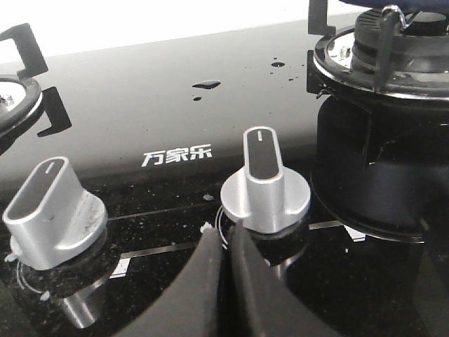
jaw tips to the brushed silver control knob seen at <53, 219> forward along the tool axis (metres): 0.03
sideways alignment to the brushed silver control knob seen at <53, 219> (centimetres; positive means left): 7
